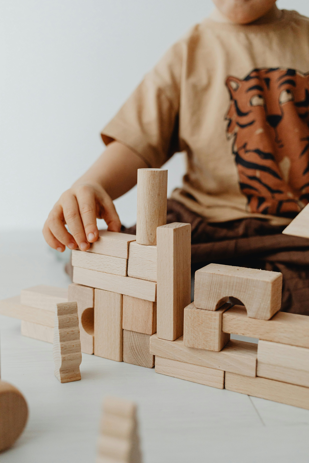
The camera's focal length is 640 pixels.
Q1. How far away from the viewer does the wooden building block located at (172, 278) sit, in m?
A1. Somewhere near 0.620 m.

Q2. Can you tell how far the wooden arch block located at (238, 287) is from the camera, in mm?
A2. About 597 mm.

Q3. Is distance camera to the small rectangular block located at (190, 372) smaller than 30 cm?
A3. no

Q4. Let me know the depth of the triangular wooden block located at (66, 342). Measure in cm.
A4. Maybe 62.2 cm.

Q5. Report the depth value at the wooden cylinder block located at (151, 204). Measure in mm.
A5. Somewhere near 642 mm.

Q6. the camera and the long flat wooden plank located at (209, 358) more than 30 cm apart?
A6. yes

